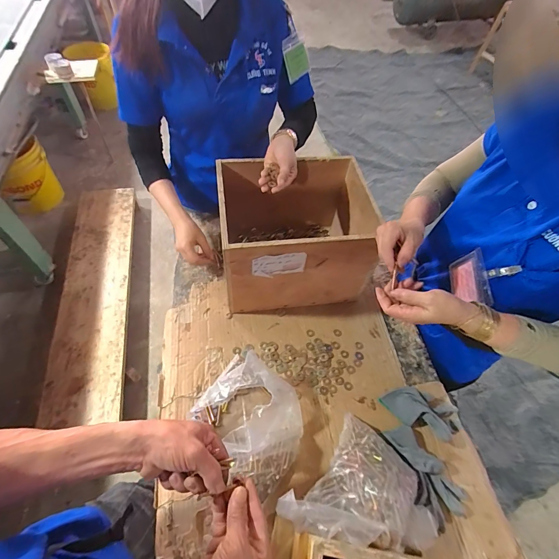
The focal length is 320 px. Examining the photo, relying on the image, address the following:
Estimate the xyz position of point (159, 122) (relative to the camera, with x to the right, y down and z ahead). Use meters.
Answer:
(-0.284, -0.369, 0.760)

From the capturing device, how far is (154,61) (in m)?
0.644

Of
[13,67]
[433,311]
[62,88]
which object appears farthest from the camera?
[62,88]

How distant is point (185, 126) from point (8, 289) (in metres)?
1.349

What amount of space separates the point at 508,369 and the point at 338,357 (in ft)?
3.844

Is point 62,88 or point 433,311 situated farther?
point 62,88

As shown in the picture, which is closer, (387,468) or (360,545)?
(360,545)

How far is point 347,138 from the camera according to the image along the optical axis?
7.952 ft

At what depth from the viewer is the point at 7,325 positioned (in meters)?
1.545

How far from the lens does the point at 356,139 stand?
245.0 centimetres

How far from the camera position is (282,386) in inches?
26.05

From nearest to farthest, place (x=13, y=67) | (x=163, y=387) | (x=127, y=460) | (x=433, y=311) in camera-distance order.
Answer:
(x=127, y=460)
(x=433, y=311)
(x=163, y=387)
(x=13, y=67)

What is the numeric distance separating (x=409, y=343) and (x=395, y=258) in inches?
12.34

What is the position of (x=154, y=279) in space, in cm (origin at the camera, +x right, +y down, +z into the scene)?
(-63.7, -0.1, 164.0)

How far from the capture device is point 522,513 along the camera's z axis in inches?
46.55

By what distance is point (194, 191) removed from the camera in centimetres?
88.2

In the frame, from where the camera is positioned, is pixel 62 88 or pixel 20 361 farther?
pixel 62 88

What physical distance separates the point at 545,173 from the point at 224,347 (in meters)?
0.646

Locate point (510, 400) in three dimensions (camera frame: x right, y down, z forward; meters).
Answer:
(0.989, 0.518, 1.377)

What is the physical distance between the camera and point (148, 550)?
21.01 inches

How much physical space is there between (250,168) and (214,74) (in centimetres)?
20.0

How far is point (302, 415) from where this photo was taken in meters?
0.639

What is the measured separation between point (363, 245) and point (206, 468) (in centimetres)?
44.8
